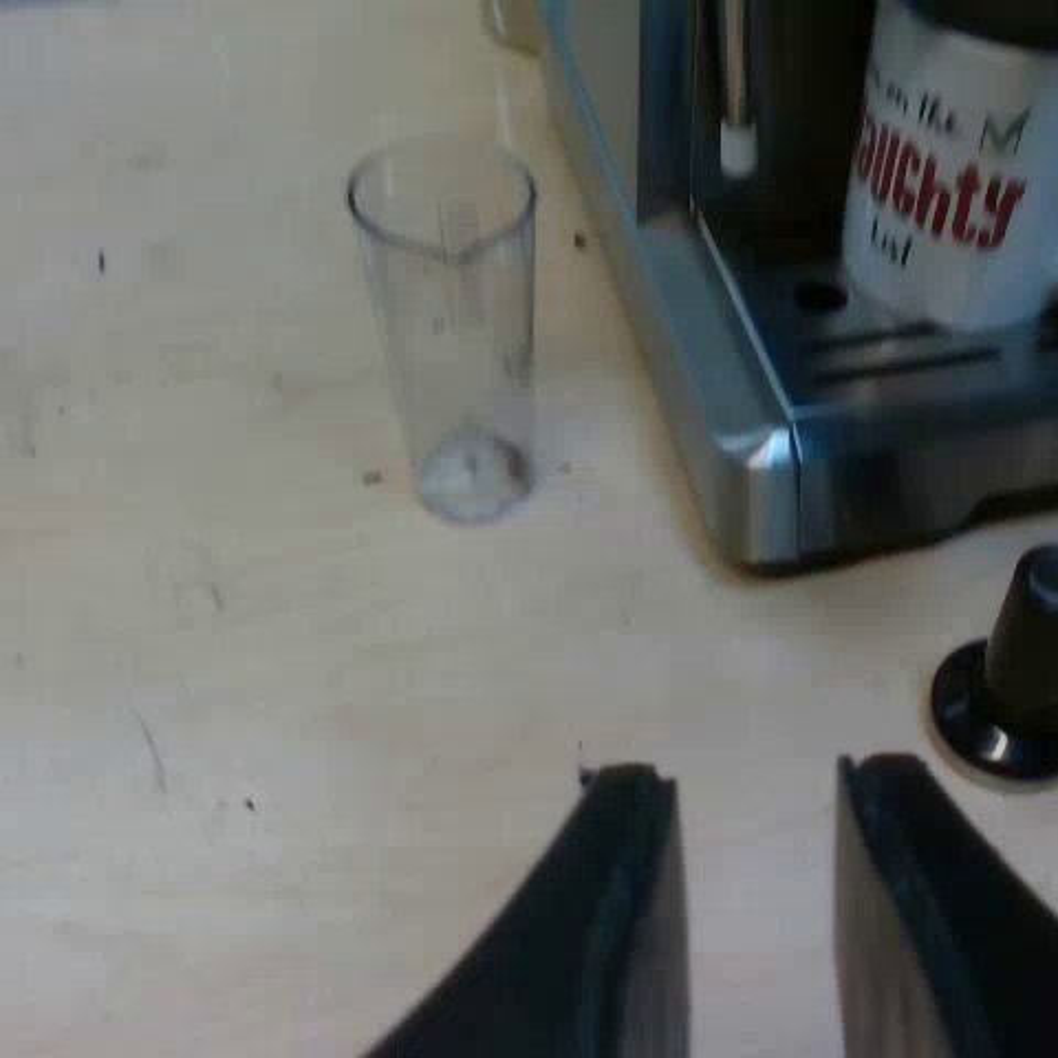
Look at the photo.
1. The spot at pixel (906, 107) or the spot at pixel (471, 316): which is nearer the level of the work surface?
The spot at pixel (471, 316).
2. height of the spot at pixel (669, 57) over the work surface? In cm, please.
Around 11.1 cm.
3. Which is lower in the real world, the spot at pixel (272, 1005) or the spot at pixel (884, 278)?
The spot at pixel (272, 1005).
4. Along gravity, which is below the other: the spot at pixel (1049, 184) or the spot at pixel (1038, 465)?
The spot at pixel (1038, 465).
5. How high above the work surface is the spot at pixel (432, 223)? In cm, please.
Around 9.6 cm.
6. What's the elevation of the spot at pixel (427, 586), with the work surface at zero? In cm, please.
Around 0.0 cm.
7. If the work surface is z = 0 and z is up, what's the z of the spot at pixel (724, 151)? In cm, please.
Around 8.8 cm.
